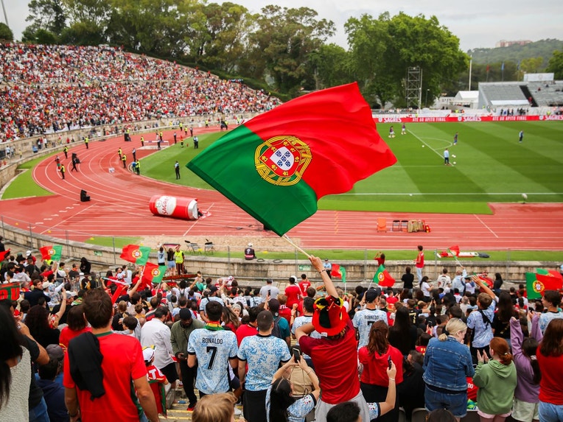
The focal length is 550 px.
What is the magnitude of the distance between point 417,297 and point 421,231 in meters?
13.4

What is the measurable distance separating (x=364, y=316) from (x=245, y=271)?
41.3 feet

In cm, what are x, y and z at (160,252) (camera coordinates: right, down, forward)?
(-438, 149, 1979)

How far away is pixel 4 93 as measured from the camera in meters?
54.0

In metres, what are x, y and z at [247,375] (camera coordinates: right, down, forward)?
(-0.37, 1.78, 5.92)

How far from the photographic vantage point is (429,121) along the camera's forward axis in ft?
217

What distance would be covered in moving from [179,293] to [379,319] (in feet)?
23.4

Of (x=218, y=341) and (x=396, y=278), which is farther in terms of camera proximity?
(x=396, y=278)

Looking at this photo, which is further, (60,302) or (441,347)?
(60,302)

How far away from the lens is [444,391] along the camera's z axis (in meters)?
5.91

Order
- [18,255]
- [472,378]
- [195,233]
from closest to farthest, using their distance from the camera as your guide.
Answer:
[472,378]
[18,255]
[195,233]

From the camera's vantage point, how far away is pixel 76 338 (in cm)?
434

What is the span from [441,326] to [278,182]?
302 centimetres

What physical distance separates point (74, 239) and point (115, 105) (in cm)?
4290

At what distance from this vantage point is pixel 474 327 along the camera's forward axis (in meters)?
8.27

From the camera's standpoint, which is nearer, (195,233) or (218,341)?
(218,341)

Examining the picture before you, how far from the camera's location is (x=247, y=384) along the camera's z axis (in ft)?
19.3

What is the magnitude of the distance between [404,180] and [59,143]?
32.9m

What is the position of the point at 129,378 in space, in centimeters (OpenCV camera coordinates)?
(-123, 135, 441)

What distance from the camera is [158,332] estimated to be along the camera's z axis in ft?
24.2

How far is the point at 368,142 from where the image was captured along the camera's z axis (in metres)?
8.73

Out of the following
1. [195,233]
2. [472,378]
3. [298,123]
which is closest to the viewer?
[472,378]

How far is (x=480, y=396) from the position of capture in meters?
6.11
